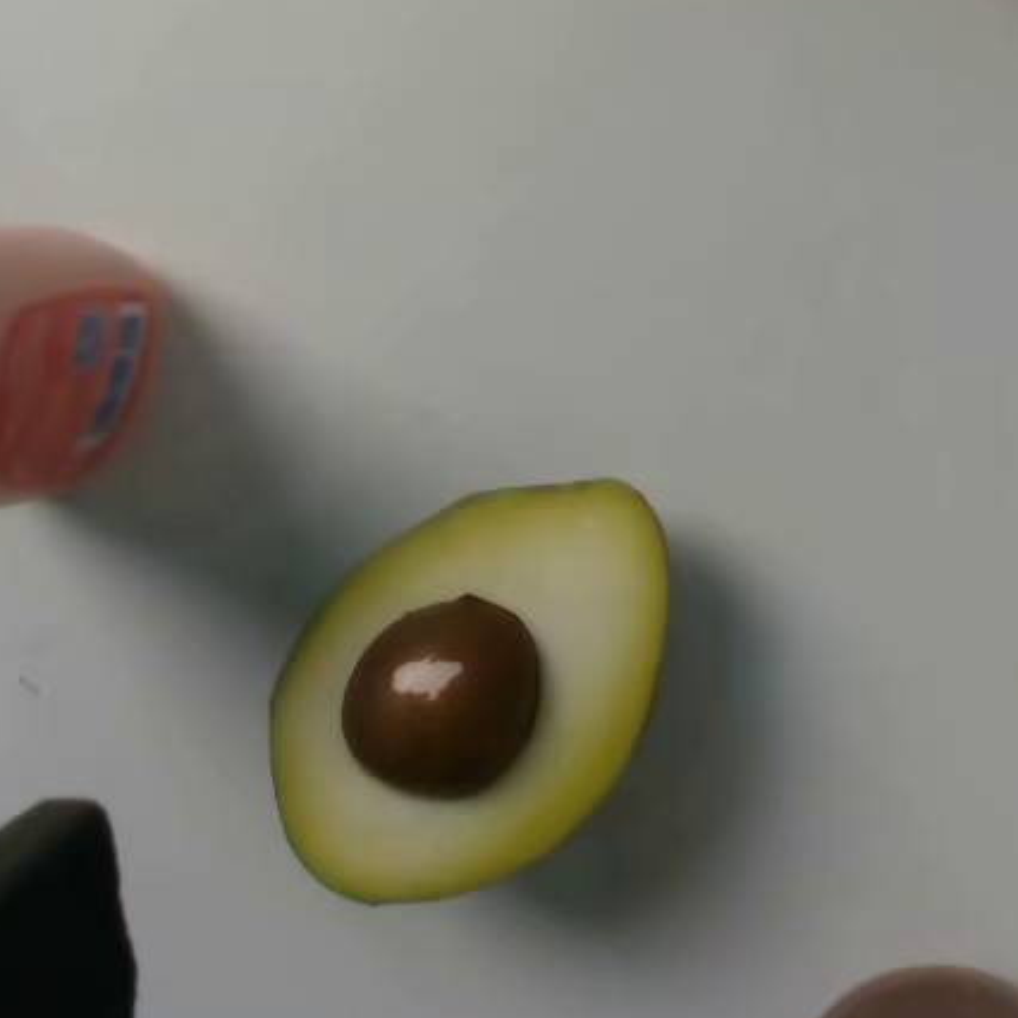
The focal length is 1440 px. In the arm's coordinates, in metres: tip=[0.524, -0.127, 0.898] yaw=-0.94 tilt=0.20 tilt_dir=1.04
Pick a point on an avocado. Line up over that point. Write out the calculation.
Avocado: pixel (464, 698)
Spot straight below the gripper: (718, 451)
Offset right in the image ≈ -0.044 m
Offset up in the image ≈ -0.036 m
Image right, in the arm's axes = (cos(yaw), sin(yaw)) = (cos(-0.94), sin(-0.94)) = (0.590, -0.808)
Image up, in the arm's axes = (-sin(yaw), cos(yaw)) = (0.808, 0.590)
Move = offset right × image right + offset up × image up = -0.044 × (0.590, -0.808) + (-0.036) × (0.808, 0.590) = (-0.055, 0.014) m
Goal = tip + move = (0.524, -0.127) + (-0.055, 0.014) = (0.469, -0.113) m
Distance to move = √((-0.055)² + 0.014²) = 0.057 m
Lined up already (within 0.02 m)? 0.057 ≥ 0.02, so no
